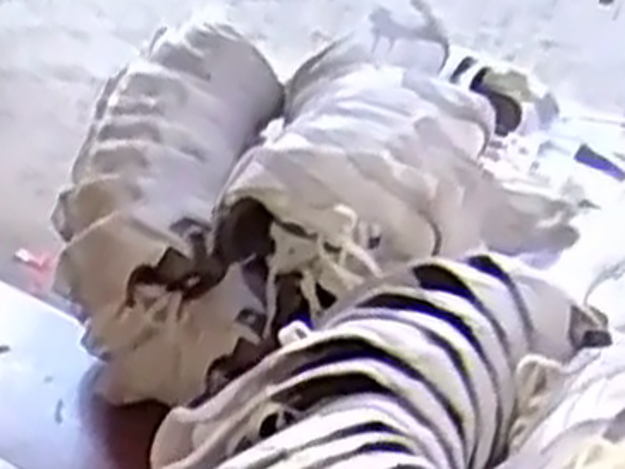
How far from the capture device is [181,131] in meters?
1.195

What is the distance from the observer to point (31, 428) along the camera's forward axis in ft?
4.127

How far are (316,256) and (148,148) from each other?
7.53 inches

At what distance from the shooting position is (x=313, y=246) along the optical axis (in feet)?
3.616

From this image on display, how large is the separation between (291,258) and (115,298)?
172mm

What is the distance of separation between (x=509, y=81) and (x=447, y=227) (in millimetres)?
1246

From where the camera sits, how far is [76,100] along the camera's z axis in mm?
2189

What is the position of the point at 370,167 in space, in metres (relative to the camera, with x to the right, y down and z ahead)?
(0.050, -0.059, 1.112)

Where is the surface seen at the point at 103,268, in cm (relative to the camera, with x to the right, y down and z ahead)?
(-19.2, 3.2, 113.8)

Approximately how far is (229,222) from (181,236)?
0.048 metres

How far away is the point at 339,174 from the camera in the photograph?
3.603 feet

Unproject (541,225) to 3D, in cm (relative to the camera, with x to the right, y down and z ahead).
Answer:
(32.4, -1.3, 184.5)

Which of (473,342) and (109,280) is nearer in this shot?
(473,342)

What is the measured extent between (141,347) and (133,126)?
0.712 feet

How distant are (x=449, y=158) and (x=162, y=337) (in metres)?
0.324

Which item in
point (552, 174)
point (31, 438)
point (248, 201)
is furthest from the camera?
point (552, 174)

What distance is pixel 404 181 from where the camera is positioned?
3.695 ft

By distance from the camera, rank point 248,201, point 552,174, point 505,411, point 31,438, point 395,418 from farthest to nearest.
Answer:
point 552,174, point 31,438, point 248,201, point 505,411, point 395,418

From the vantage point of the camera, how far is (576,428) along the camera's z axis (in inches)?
35.85

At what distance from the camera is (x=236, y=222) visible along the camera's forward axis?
1.075 m

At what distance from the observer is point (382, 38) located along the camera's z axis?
136.6 centimetres

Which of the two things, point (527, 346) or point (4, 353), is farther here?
point (4, 353)

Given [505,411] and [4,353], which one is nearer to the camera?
[505,411]
